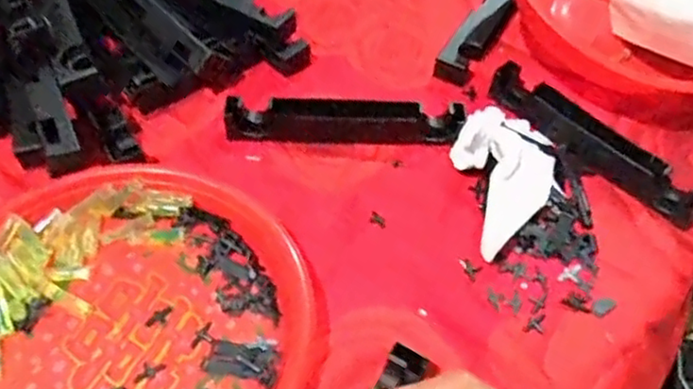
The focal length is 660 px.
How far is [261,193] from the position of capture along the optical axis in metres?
0.508

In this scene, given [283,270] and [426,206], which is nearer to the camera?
[283,270]

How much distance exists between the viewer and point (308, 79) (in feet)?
1.975

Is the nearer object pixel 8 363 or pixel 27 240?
pixel 8 363

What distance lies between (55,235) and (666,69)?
0.535 metres

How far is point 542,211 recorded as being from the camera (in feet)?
1.673

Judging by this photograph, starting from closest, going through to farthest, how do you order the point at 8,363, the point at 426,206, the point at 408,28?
the point at 8,363, the point at 426,206, the point at 408,28

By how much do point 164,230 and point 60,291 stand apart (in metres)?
0.082

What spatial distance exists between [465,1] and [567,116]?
0.207 meters

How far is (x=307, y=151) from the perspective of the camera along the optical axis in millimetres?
545

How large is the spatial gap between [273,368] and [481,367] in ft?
0.456

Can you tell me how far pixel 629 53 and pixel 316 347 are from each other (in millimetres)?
418

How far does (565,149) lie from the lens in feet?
1.802

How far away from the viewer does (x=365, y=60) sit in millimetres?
614

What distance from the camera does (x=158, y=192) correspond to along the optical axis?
0.492 m

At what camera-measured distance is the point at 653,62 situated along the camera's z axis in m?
0.609

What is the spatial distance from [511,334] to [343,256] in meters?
0.130

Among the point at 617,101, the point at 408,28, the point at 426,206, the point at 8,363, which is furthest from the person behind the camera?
the point at 408,28

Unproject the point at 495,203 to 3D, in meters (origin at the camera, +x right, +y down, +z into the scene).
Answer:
(0.113, 0.007, 0.502)

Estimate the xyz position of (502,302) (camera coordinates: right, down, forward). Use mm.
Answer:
(112, 77, 471)

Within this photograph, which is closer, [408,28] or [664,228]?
[664,228]

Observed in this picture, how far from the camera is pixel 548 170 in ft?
1.712

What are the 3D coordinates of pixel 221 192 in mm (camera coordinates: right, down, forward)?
(-92, -2, 486)
